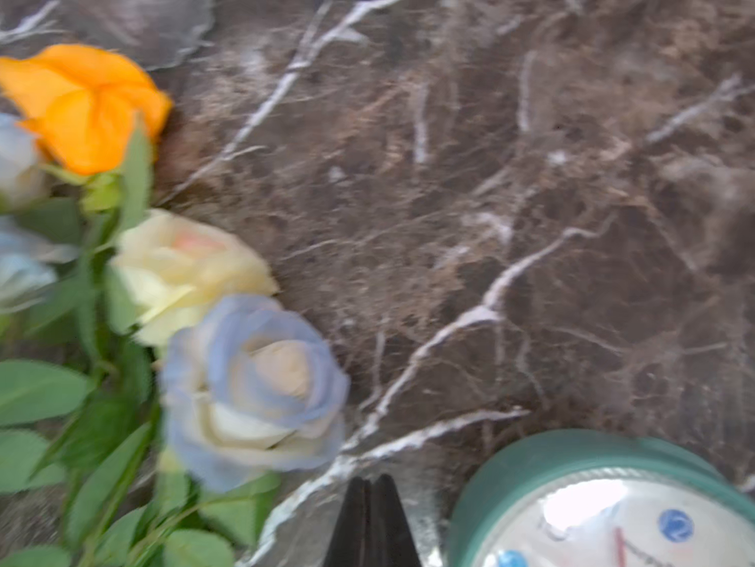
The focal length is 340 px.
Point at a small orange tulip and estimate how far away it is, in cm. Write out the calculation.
Position in the image: (78, 90)
Opposite edges: (39, 134), (119, 55)
Size in the image = √((119 - 39)² + (134 - 55)²) = 112 px
Physical size ≈ 5.6 cm
Depth = focal length · physical size / size in the image = 340 · 5.6 / 112 = 17.0 cm
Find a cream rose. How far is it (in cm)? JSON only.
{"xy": [182, 263], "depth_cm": 15.2}
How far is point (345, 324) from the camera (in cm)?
18.0
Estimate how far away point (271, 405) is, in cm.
13.7
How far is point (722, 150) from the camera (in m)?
0.157
